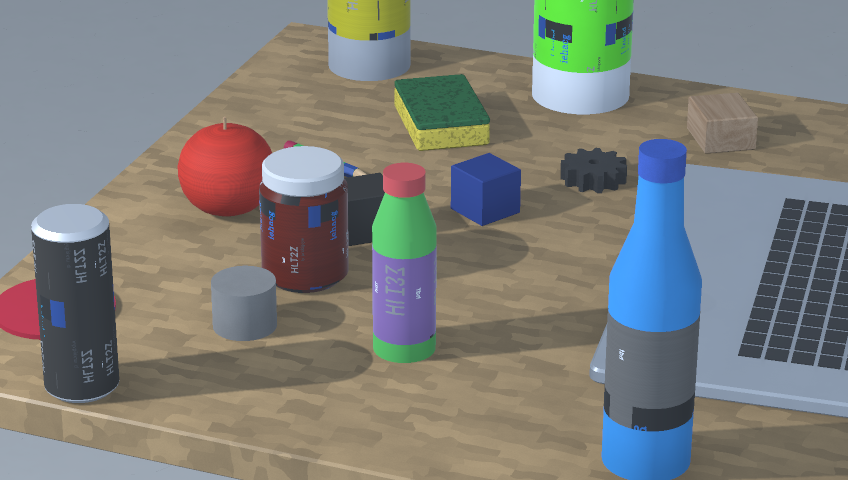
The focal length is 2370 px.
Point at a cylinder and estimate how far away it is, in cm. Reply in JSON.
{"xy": [244, 303], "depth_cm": 172.5}
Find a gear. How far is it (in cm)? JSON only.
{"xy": [593, 170], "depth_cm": 196.3}
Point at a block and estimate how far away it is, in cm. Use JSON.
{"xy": [485, 189], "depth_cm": 189.2}
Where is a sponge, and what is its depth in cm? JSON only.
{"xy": [441, 112], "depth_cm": 204.1}
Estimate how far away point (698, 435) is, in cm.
162.6
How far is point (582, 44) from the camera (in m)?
2.07
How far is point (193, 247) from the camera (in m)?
1.87
